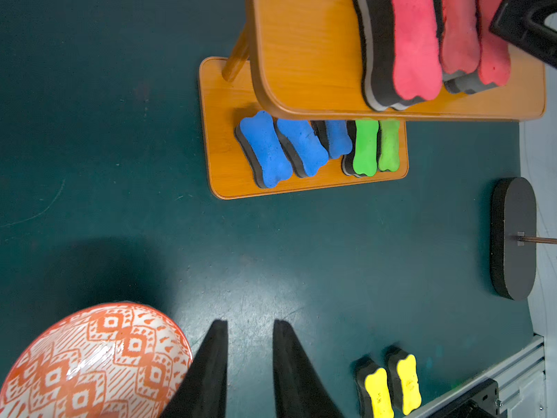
Question: How far should the hand move laterally to line up with the orange patterned bowl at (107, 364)?
A) 12.1 cm left
B) 12.1 cm right
Answer: A

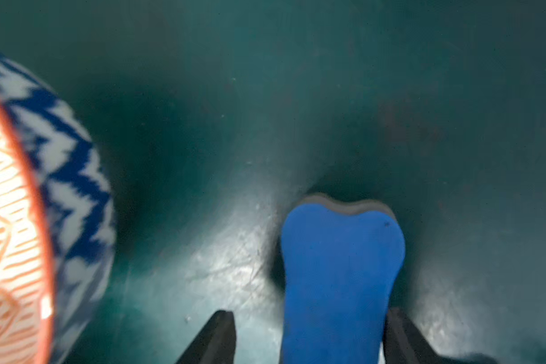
Question: How far should the hand move laterally to line up with the blue eraser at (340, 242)?
Answer: 0.8 cm right.

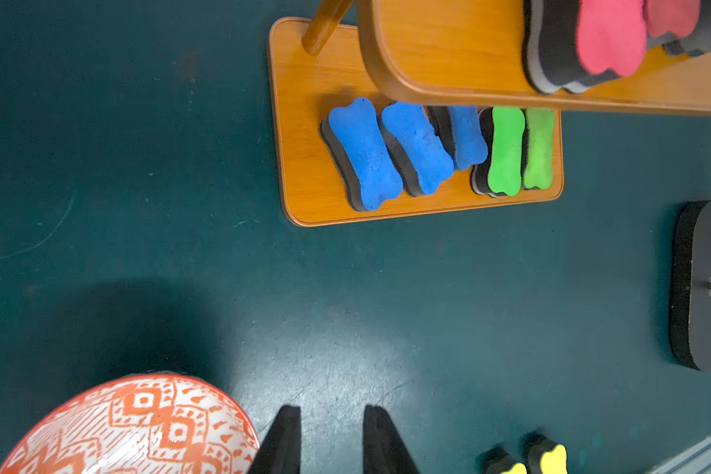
Question: How far should the hand move laterally to line up with the orange patterned bowl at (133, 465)?
A) 11.7 cm right
B) 11.7 cm left
Answer: B

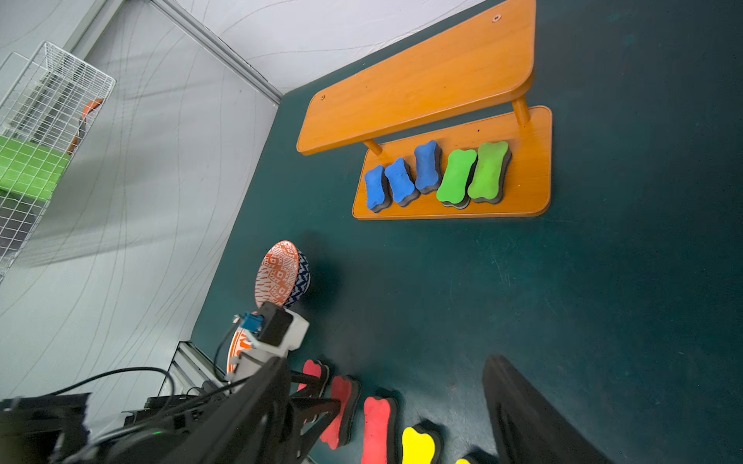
Question: How far should the hand move laterally to line up with the green eraser at (493, 153)?
A) 13.7 cm left
B) 13.7 cm right
Answer: B

